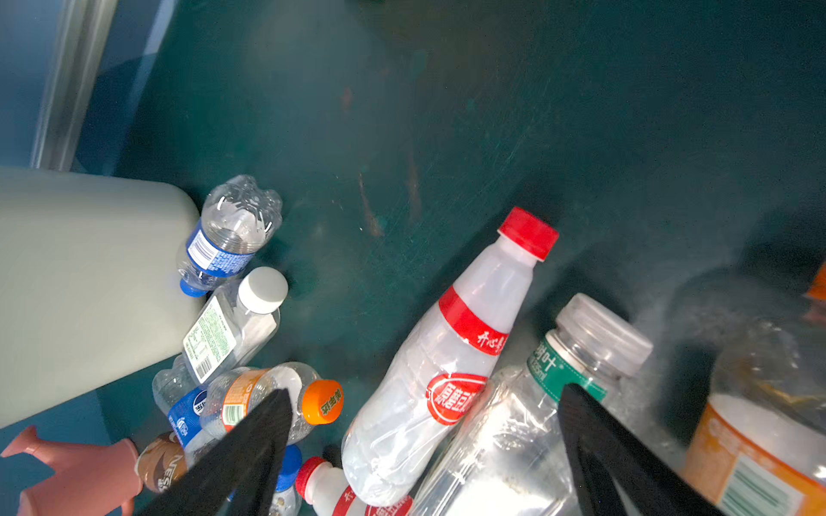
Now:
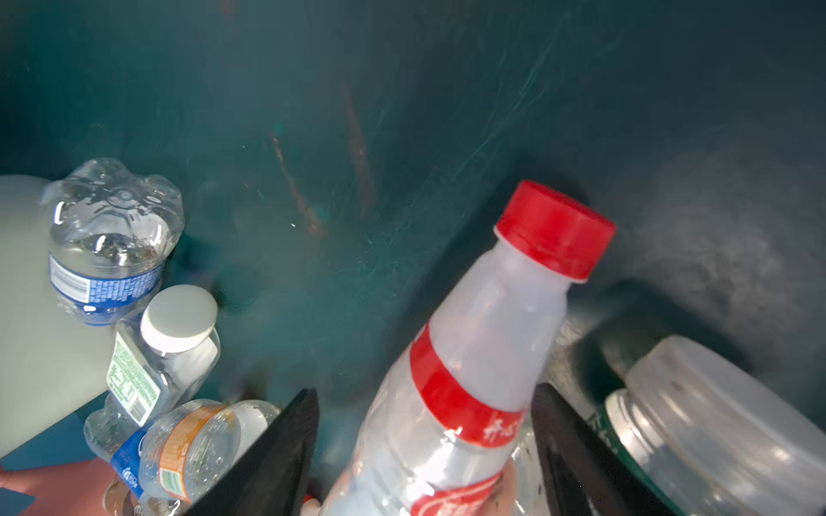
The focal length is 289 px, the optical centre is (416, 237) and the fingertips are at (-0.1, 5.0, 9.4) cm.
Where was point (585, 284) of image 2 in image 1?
[543, 263]
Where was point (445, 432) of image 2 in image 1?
[463, 340]
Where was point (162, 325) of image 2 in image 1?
[256, 289]
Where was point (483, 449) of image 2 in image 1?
[483, 353]
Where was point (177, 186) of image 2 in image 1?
[282, 199]
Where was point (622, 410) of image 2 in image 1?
[553, 334]
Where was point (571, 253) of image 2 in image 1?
[537, 243]
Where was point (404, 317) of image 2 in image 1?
[428, 293]
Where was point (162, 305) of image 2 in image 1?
[257, 276]
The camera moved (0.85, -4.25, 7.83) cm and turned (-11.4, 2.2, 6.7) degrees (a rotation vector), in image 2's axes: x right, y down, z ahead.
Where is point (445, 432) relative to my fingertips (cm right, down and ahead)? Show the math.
In image 1: (463, 340)
Lens distortion: small
Without the rotation = (463, 340) rotated by (11.4, -2.2, -6.7) degrees = (458, 273)
Shift in y = 273 - 432 = -159 px
Pixels from centre = 273 - 237 = 36 px
Depth = (focal length * move down - pixels from centre * move ahead) / shift = (289 * (-4.25) - 36 * 7.83) / (-159) = (-1228.25 - 281.88) / (-159) = -1510.13 / (-159) = 9.5 cm
Right of the camera ~ 1.0 cm
Down from the camera ~ 6.0 cm
From the fingertips = (right, down, depth) - fingertips = (1.0, 6.0, 9.5) - (-0.1, 5.0, 9.4) = (1.1, 1.0, 0.1) cm
Would the fingertips close on that exact spot? yes
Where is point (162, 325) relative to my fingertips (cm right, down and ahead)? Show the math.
In image 1: (256, 289)
Lens distortion: small
Without the rotation = (256, 289) rotated by (11.4, -2.2, -6.7) degrees = (249, 250)
Shift in x = 249 - 162 = 87 px
Pixels from centre = 249 - 416 = -167 px
Depth = (focal length * move right - pixels from centre * move ahead) / shift = (289 * 0.85 - (-167) * 7.83) / 87 = (245.65 - (-1307.61)) / 87 = 1553.26 / 87 = 17.9 cm
Right of the camera ~ -15.8 cm
Down from the camera ~ 5.2 cm
From the fingertips = (right, down, depth) - fingertips = (-15.8, 5.2, 17.9) - (-0.1, 5.0, 9.4) = (-15.7, 0.2, 8.5) cm
Would the fingertips close on that exact spot? no
